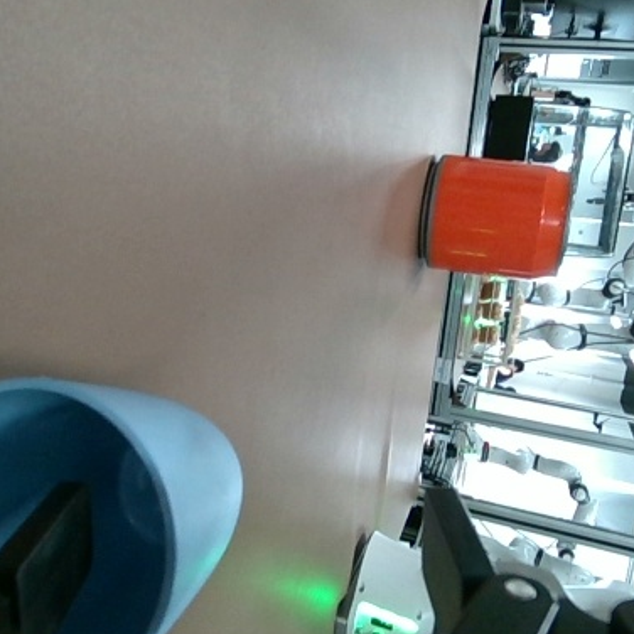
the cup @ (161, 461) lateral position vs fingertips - 2.2 cm to the left
